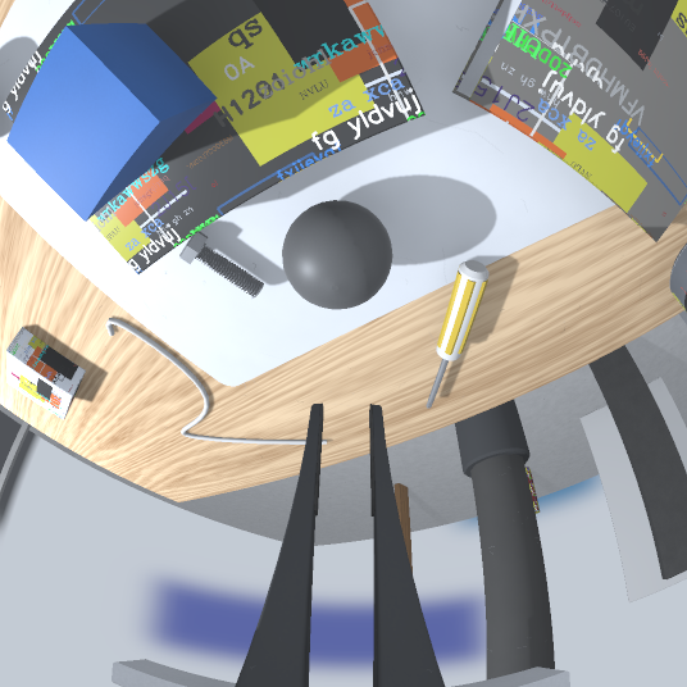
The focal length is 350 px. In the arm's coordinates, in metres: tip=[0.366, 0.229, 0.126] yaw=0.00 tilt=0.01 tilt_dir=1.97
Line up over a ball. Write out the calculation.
Ball: at (337, 254)
Spot straight below the gripper: (349, 271)
Error right in the picture: about -0.005 m
Error up in the picture: about 0.007 m
Picture right, in the arm's axes = (cos(yaw), sin(yaw)) = (cos(0.00), sin(0.00)) = (1.000, 0.000)
Picture up, in the arm's axes = (-sin(yaw), cos(yaw)) = (0.000, 1.000)
Move = error right * picture right + error up * picture up = -0.005 * (1.000, 0.000) + 0.007 * (0.000, 1.000) = (-0.005, 0.007) m
New position = tip + move = (0.366, 0.229) + (-0.005, 0.007) = (0.361, 0.236) m
Distance to move = sqrt((-0.005)^2 + 0.007^2) = 0.009 m
Already lined up (within 0.02 m)? 0.009 < 0.02, so yes
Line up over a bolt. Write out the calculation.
Bolt: at (219, 264)
Spot straight below the gripper: (349, 271)
Error right in the picture: about -0.078 m
Error up in the picture: about -0.024 m (measured parallel to the ground, though from here the point appears above the landing spot)
Picture right, in the arm's axes = (cos(yaw), sin(yaw)) = (cos(0.00), sin(0.00)) = (1.000, 0.000)
Picture up, in the arm's axes = (-sin(yaw), cos(yaw)) = (0.000, 1.000)
Move = error right * picture right + error up * picture up = -0.078 * (1.000, 0.000) + (-0.024) * (0.000, 1.000) = (-0.078, -0.024) m
New position = tip + move = (0.366, 0.229) + (-0.078, -0.024) = (0.288, 0.205) m
Distance to move = sqrt((-0.078)^2 + (-0.024)^2) = 0.082 m
Already lined up (within 0.02 m)? 0.082 >= 0.02, so no
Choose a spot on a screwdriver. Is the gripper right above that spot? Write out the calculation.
Screwdriver: at (459, 315)
Spot straight below the gripper: (349, 271)
Error right in the picture: about 0.072 m
Error up in the picture: about -0.056 m
Picture right, in the arm's axes = (cos(yaw), sin(yaw)) = (cos(0.00), sin(0.00)) = (1.000, 0.000)
Picture up, in the arm's axes = (-sin(yaw), cos(yaw)) = (0.000, 1.000)
Move = error right * picture right + error up * picture up = 0.072 * (1.000, 0.000) + (-0.056) * (0.000, 1.000) = (0.072, -0.056) m
New position = tip + move = (0.366, 0.229) + (0.072, -0.056) = (0.438, 0.173) m
Distance to move = sqrt(0.072^2 + (-0.056)^2) = 0.091 m
Lined up (within 0.02 m)? 0.091 >= 0.02, so no
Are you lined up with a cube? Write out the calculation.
Cube: at (104, 110)
Spot straight below the gripper: (349, 271)
Error right in the picture: about -0.064 m
Error up in the picture: about 0.084 m
Picture right, in the arm's axes = (cos(yaw), sin(yaw)) = (cos(0.00), sin(0.00)) = (1.000, 0.000)
Picture up, in the arm's axes = (-sin(yaw), cos(yaw)) = (0.000, 1.000)
Move = error right * picture right + error up * picture up = -0.064 * (1.000, 0.000) + 0.084 * (0.000, 1.000) = (-0.064, 0.084) m
New position = tip + move = (0.366, 0.229) + (-0.064, 0.084) = (0.302, 0.313) m
Distance to move = sqrt((-0.064)^2 + 0.084^2) = 0.106 m
Lined up (within 0.02 m)? 0.106 >= 0.02, so no
